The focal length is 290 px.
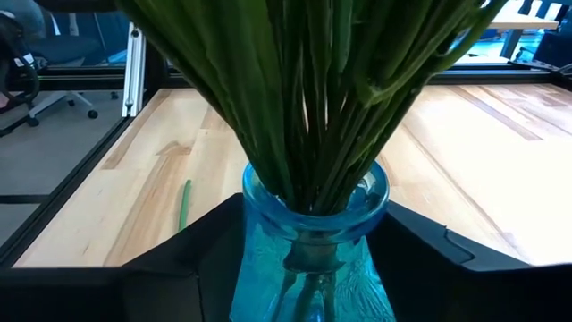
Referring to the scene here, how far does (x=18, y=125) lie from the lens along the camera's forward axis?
2110 millimetres

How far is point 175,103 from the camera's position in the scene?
0.453 m

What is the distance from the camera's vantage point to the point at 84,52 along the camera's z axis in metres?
2.293

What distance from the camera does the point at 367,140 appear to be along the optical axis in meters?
0.071

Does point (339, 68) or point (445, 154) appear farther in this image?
point (445, 154)

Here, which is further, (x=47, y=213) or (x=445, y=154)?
(x=445, y=154)

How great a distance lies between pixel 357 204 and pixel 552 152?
39.2cm

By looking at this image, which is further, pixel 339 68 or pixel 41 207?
pixel 41 207

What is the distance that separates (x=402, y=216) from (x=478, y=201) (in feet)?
0.775

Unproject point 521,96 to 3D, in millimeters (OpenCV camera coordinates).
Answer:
(404, -106, 491)

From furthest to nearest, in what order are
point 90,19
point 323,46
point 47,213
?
point 90,19 > point 47,213 > point 323,46

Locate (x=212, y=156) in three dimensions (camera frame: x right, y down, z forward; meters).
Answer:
(-0.082, -0.002, 0.331)

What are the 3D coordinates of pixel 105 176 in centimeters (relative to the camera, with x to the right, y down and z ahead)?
(-18.3, 1.9, 29.7)

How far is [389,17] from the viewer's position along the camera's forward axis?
54mm

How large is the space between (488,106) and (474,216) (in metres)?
0.281

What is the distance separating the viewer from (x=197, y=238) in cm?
7.0

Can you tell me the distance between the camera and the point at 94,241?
227 mm

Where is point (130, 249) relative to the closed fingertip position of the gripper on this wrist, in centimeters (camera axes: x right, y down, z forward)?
(-12.9, 5.1, 11.2)

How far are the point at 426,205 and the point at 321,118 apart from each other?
237 mm

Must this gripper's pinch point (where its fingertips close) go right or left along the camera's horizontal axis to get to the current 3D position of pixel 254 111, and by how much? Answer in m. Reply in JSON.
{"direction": "left", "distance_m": 0.017}

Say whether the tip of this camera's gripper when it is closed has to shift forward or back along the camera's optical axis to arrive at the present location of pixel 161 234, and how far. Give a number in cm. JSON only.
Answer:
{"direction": "forward", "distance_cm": 12.4}

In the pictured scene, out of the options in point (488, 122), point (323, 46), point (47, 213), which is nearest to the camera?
point (323, 46)

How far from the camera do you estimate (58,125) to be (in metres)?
2.110

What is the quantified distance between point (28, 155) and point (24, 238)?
2.085 metres

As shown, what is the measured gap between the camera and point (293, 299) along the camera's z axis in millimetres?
99

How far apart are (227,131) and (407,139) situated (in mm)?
230

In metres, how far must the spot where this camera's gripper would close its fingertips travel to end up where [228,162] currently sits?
0.224
